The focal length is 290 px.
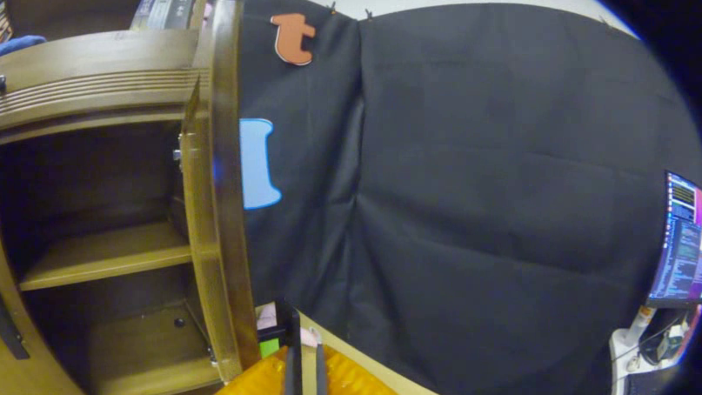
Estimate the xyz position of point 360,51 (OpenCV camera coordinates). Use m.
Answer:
(0.076, -0.751, 1.106)

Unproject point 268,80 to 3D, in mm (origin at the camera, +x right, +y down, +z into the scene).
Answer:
(-253, -455, 832)

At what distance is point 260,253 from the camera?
0.863 m

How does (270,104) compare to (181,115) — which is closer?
(181,115)

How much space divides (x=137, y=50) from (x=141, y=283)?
0.634 meters

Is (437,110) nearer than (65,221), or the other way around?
(65,221)

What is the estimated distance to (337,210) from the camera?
107.1cm

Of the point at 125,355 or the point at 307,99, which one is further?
the point at 307,99

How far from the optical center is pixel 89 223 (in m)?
0.412

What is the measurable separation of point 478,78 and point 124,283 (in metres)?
1.259

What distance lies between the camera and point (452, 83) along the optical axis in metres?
0.845

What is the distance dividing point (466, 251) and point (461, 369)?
1.563ft

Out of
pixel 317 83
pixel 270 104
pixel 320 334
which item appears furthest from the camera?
pixel 317 83

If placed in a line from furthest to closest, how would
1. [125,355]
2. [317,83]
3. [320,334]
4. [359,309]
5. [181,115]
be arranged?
[359,309] > [317,83] > [320,334] > [125,355] > [181,115]

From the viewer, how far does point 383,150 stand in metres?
1.024

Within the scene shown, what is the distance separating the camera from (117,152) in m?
0.457

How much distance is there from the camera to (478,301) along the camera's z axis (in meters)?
0.745

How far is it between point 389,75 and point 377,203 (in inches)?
22.95

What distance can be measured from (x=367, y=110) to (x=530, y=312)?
0.992m

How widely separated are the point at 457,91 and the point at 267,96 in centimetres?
62.7

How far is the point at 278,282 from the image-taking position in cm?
92.8

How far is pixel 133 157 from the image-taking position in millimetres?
485

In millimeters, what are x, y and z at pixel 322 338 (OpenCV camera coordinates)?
(-61, 400, 616)
